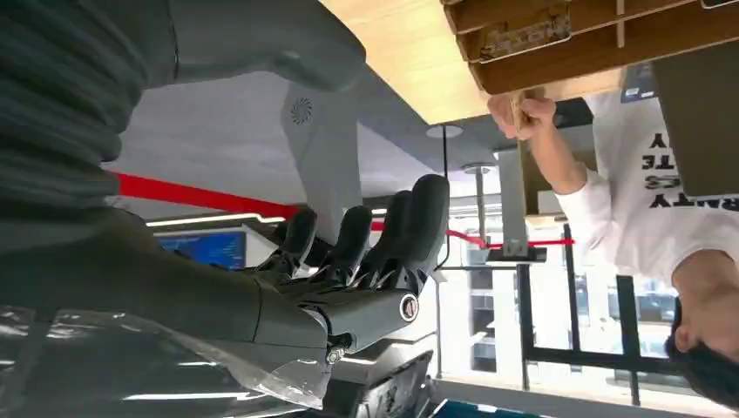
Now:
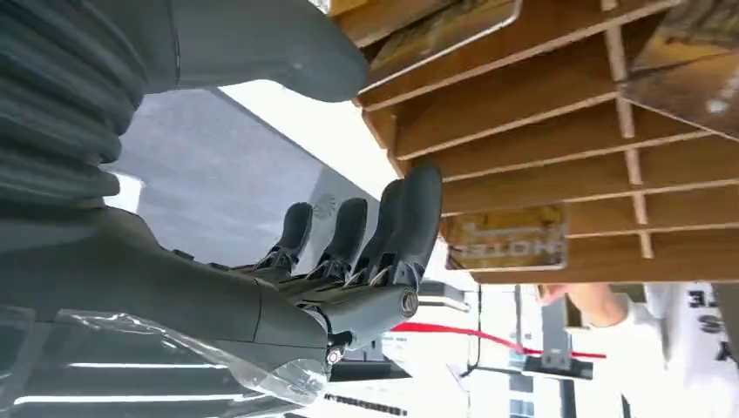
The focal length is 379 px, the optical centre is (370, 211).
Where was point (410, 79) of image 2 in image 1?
out of view
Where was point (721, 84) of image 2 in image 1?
out of view
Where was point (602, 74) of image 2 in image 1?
out of view
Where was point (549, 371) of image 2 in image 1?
[509, 259]
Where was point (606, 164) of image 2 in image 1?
out of view
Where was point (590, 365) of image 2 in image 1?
[544, 250]
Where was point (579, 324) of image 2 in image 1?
[537, 211]
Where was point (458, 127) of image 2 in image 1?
out of view
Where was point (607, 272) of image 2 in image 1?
[591, 65]
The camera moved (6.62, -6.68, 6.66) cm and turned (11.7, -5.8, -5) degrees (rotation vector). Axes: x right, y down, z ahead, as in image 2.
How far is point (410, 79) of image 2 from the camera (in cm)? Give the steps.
In image 1: out of view, so can't triangulate
Depth by eye ≈ 16.2 cm
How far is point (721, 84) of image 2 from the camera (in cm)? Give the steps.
In image 1: out of view, so can't triangulate
Depth by eye ≈ 11.3 cm
